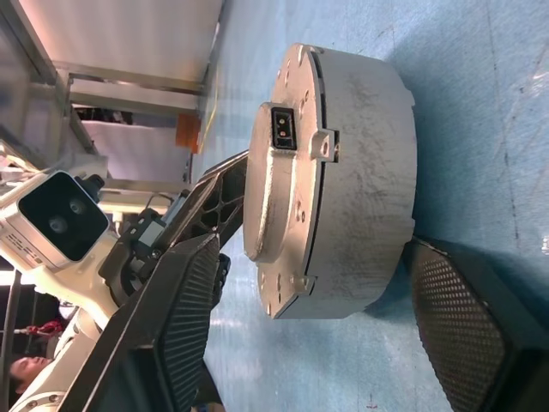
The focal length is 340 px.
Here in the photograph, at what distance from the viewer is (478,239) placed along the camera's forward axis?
8.8 cm

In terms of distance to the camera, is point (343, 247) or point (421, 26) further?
point (421, 26)

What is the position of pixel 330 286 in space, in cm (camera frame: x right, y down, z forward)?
(1.7, 2.2, 9.5)

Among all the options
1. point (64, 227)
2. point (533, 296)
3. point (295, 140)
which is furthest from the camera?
point (64, 227)

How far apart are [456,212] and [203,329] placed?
2.97 inches

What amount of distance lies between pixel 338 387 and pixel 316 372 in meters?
0.03

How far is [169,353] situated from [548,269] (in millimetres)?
82

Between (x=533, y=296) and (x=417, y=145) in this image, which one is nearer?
(x=533, y=296)

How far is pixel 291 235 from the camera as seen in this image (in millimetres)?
98

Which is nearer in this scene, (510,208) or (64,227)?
(510,208)

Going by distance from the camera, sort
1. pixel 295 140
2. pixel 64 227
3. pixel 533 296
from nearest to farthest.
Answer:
pixel 533 296 → pixel 295 140 → pixel 64 227

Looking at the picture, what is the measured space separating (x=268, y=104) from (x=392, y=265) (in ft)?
0.20

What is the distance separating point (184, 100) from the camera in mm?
971

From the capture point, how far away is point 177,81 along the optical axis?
0.92 metres

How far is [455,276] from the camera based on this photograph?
0.234ft

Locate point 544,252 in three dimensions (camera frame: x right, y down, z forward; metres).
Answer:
(0.061, 0.010, 0.075)

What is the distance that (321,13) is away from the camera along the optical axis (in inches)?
7.66

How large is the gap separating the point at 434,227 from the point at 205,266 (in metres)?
0.07

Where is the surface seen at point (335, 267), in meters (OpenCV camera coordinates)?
(0.018, 0.016, 0.092)

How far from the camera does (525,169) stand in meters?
0.08

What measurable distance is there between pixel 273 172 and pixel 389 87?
4.1 centimetres

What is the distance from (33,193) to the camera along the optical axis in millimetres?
158

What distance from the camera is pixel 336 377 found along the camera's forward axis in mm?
151
